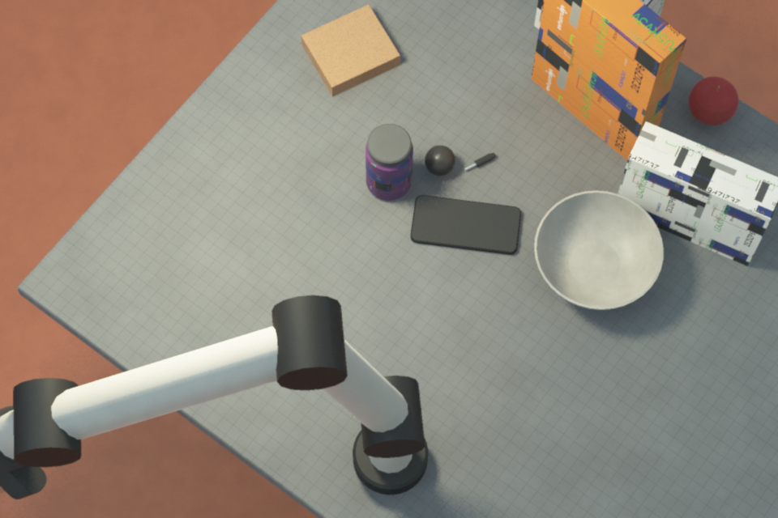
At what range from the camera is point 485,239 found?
2435 millimetres

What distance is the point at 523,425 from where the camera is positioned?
7.677 ft

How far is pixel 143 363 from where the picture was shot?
7.776 feet

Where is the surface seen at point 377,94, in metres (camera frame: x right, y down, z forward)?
(-0.017, -0.235, 2.530)

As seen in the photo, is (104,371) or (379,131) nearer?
(379,131)

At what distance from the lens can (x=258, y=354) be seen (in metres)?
1.878

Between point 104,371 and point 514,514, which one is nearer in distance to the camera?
point 514,514

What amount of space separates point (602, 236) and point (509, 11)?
0.379 metres

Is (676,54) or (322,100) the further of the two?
(322,100)

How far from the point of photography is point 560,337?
2.388 m

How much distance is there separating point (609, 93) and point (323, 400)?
562mm

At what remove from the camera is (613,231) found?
2438mm

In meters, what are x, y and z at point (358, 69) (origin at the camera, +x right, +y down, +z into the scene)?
(-0.043, -0.269, 2.513)

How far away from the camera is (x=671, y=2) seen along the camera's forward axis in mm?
3540

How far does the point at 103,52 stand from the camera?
3489mm

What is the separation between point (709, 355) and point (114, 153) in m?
1.439

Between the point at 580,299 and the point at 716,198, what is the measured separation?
0.757ft

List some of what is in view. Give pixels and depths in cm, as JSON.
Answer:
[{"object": "box", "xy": [699, 193], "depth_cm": 231.0}, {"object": "jar", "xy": [389, 162], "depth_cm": 235.6}]
